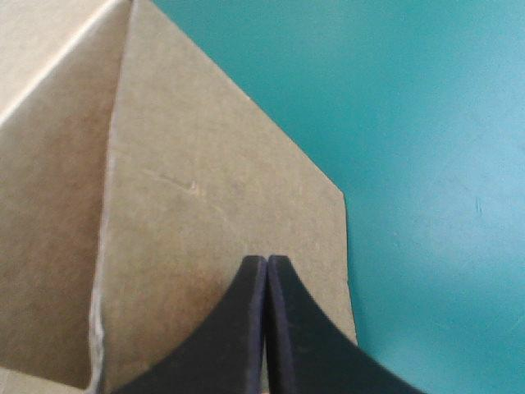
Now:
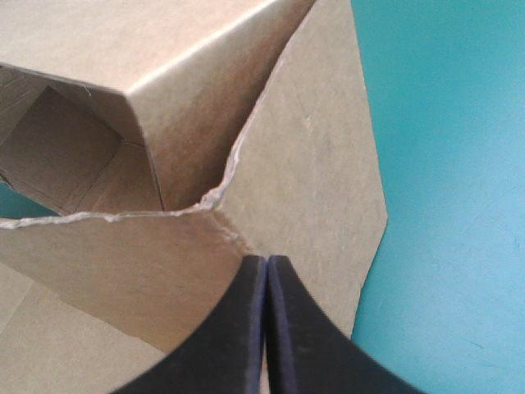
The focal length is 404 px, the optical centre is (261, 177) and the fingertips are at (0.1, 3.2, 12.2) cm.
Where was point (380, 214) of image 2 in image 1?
[334, 199]
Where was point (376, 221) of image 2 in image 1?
[332, 208]
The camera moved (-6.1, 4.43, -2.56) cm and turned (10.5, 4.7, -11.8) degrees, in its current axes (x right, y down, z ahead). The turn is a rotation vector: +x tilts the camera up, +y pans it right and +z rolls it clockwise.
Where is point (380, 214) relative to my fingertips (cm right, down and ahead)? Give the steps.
Same point in image 1: (334, 199)
Lens distortion: small
With the camera's turn undone = (334, 199) rotated by (-10.5, -4.7, 11.8) degrees = (288, 285)
Disparity in x = 288 - 380 = -92 px
Pixels from centre = 288 - 261 = 27 px
Depth = (focal length * move right - pixels from centre * move ahead) / disparity = (404 * (-6.1) - 27 * (-2.56)) / (-92) = (-2464.4 - (-69.12)) / (-92) = -2395.28 / (-92) = 26.0 cm
Right of the camera = (x - centre x) * depth / focal length = (380 - 261) * 26.0 / 404 = 7.7 cm
Down from the camera = (y - centre y) * depth / focal length = (214 - 177) * 26.0 / 404 = 2.4 cm
From the fingertips = (right, down, depth) - fingertips = (7.7, 2.4, 26.0) - (0.1, 3.2, 12.2) = (7.6, -0.8, 13.8) cm
If I closed now, would that point be between the fingertips? no
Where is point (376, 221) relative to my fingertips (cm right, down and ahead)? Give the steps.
Same point in image 1: (332, 208)
Lens distortion: small
With the camera's turn undone = (332, 208) rotated by (-10.5, -4.7, 11.8) degrees = (285, 294)
Disparity in x = 285 - 376 = -91 px
Pixels from centre = 285 - 261 = 24 px
Depth = (focal length * move right - pixels from centre * move ahead) / disparity = (404 * (-6.1) - 24 * (-2.56)) / (-91) = (-2464.4 - (-61.44)) / (-91) = -2402.96 / (-91) = 26.4 cm
Right of the camera = (x - centre x) * depth / focal length = (376 - 261) * 26.4 / 404 = 7.5 cm
Down from the camera = (y - centre y) * depth / focal length = (221 - 177) * 26.4 / 404 = 2.9 cm
From the fingertips = (right, down, depth) - fingertips = (7.5, 2.9, 26.4) - (0.1, 3.2, 12.2) = (7.4, -0.3, 14.2) cm
If I closed now, would that point be between the fingertips? no
